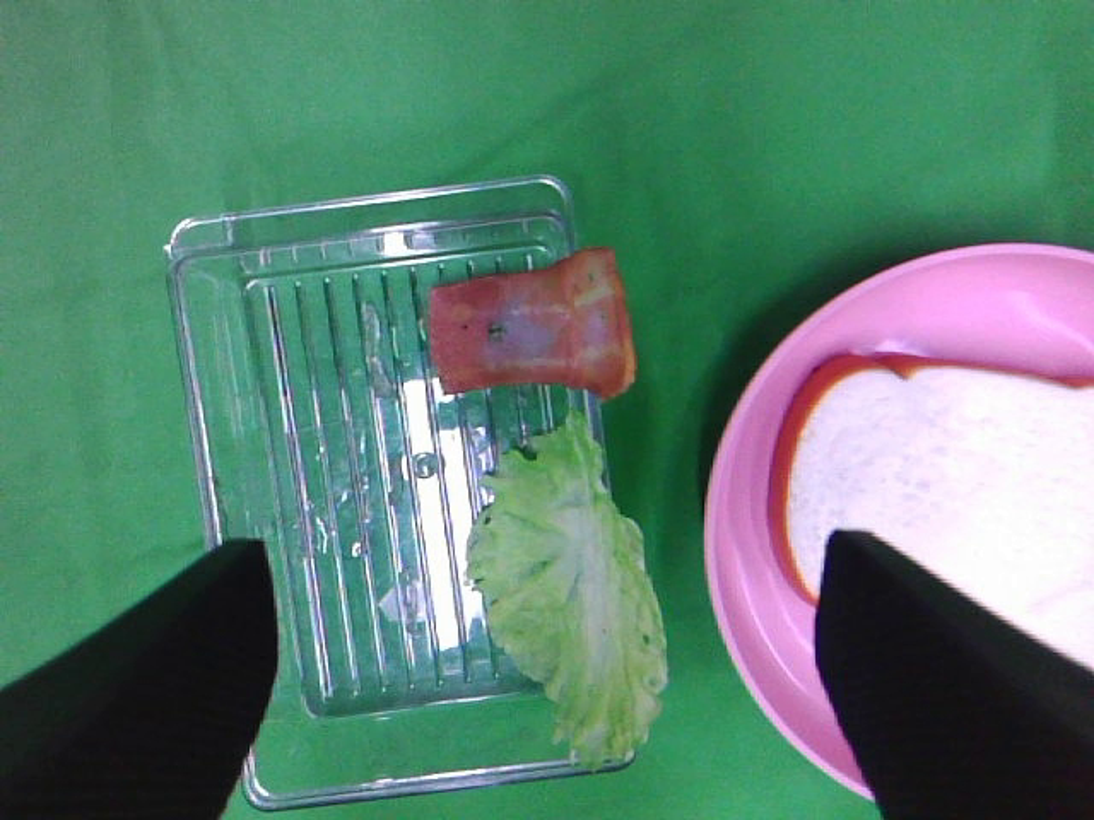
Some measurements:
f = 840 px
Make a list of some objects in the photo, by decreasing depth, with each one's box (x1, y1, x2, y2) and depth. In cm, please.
1. clear plastic tray: [166, 178, 600, 808]; 32.5 cm
2. green lettuce leaf: [468, 413, 667, 769]; 31.2 cm
3. pink bowl: [704, 244, 1094, 798]; 30.8 cm
4. white bread slice: [771, 355, 1094, 668]; 30.0 cm
5. red meat slice: [429, 248, 636, 400]; 27.6 cm

